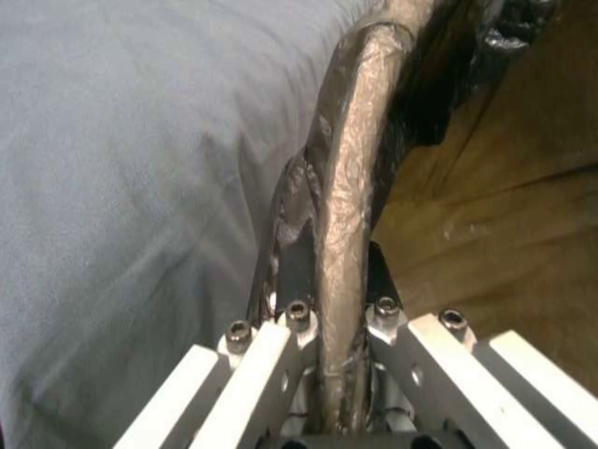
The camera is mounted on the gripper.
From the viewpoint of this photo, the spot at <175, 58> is 19 centimeters away.
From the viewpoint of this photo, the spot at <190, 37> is 21 centimeters away.
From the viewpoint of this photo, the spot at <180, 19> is 23 centimeters away.
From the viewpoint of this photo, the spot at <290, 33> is 25 centimeters away.
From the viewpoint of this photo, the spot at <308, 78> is 22 centimeters away.
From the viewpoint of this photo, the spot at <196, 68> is 19 centimeters away.
